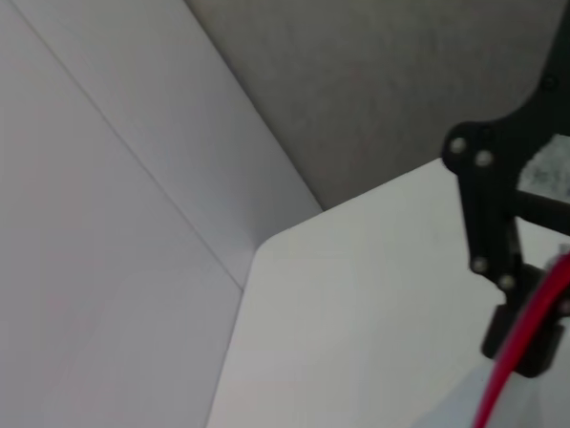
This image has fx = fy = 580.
[INFO] the surface at column 120, row 21 distance to camera (centimetres): 72
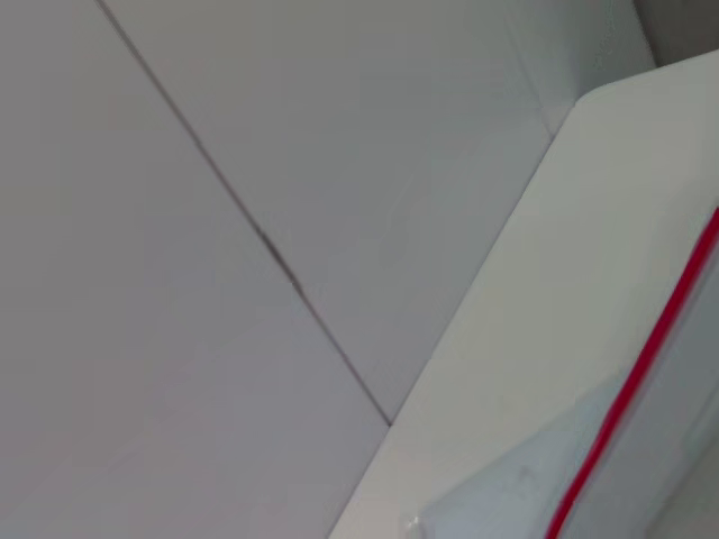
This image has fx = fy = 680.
[INFO] the surface at column 187, row 282 distance to camera (centimetres): 36
